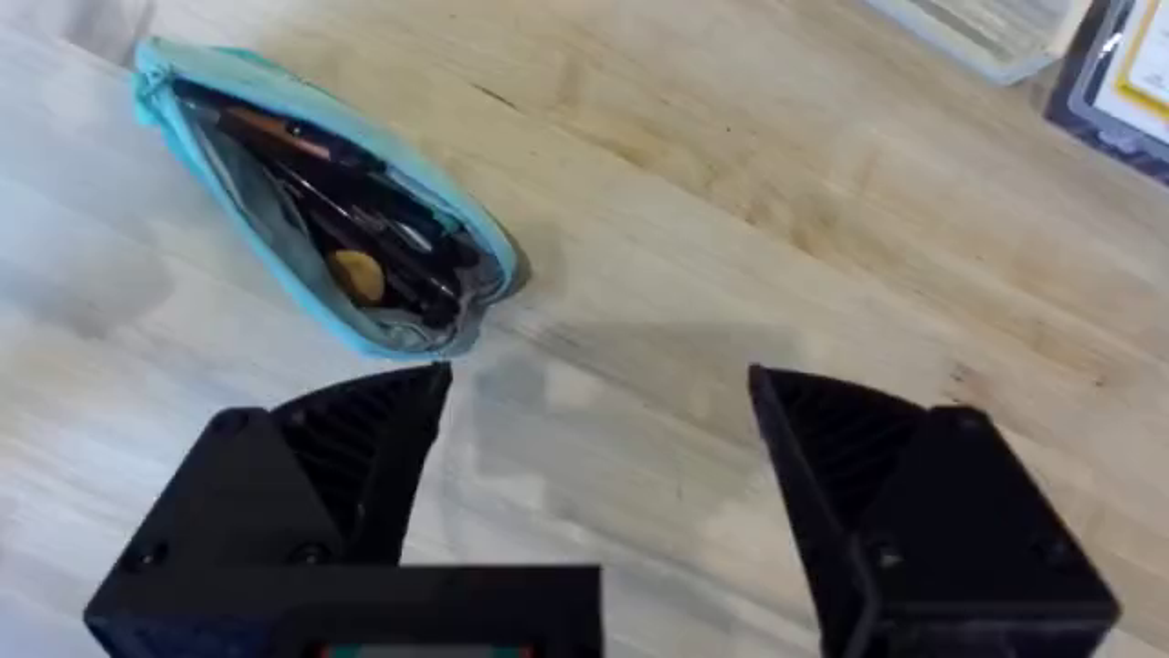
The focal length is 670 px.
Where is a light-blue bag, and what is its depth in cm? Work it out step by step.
Position in the image: (388, 331)
Edge pixels: (256, 253), (366, 121)
Span in pixels = √((366 - 256)² + (253 - 121)²) = 172 px
Real span ≈ 8.5 cm
Distance from the camera = focal length × real span / span in pixels = 670 × 8.5 / 172 = 33.1 cm
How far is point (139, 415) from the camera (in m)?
0.408
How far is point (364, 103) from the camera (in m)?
0.426
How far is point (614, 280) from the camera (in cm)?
43.7
